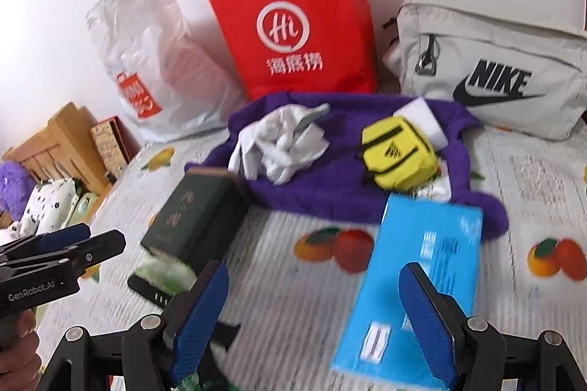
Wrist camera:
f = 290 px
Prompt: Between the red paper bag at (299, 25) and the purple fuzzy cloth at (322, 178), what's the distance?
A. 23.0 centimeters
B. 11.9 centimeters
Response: A. 23.0 centimeters

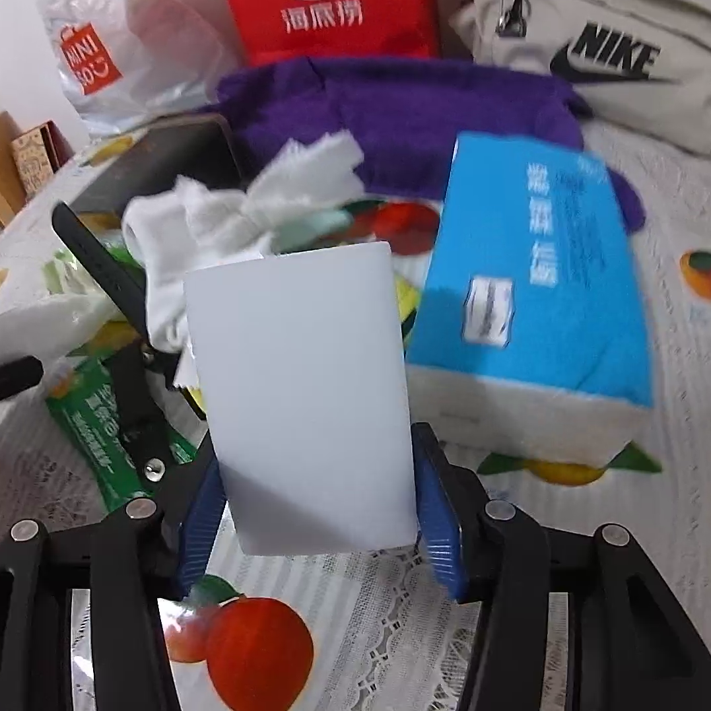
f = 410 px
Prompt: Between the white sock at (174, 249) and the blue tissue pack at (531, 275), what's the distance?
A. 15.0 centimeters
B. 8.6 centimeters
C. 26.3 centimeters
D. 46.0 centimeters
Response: A. 15.0 centimeters

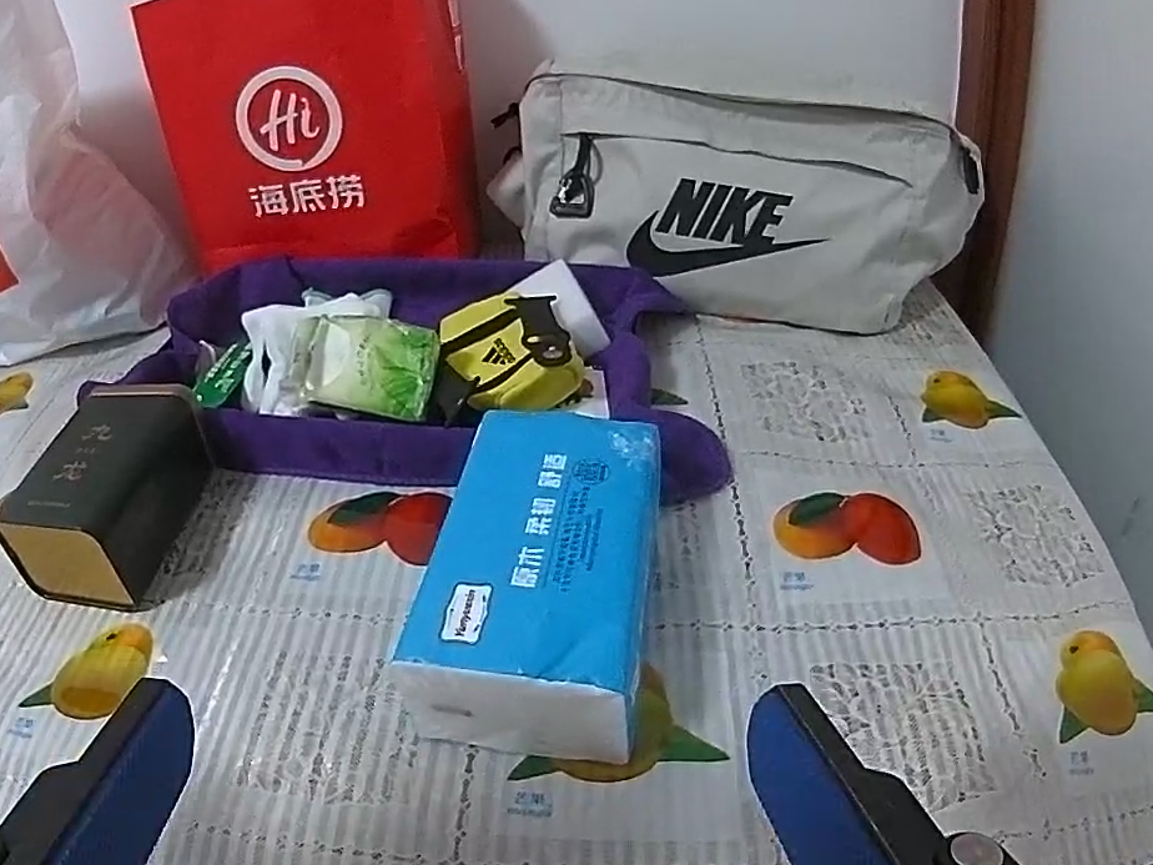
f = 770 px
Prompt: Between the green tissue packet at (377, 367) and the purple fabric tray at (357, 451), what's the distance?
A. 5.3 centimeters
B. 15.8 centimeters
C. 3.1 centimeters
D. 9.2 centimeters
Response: A. 5.3 centimeters

